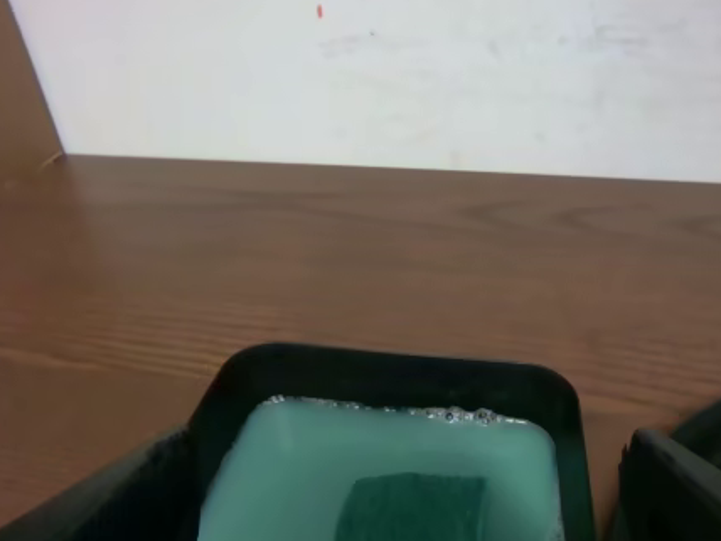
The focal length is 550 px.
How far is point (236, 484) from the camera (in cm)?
27.2
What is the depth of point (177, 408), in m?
0.32
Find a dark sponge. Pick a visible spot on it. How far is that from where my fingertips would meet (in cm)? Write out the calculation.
Where the fingertips would meet: at (407, 455), depth: about 9.5 cm
Dark sponge: at (411, 519), depth: about 23.1 cm
Ahead = object depth - fingertip depth = 23.1 - 9.5 = 13.6 cm
Right of the fingertips: about 0.0 cm
Down from the fingertips: about 7.6 cm
Straight-line distance = sqrt(ahead^2 + right^2 + down^2) = sqrt(13.6^2 + 0.0^2 + 7.6^2) = 15.6 cm
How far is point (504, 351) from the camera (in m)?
0.36
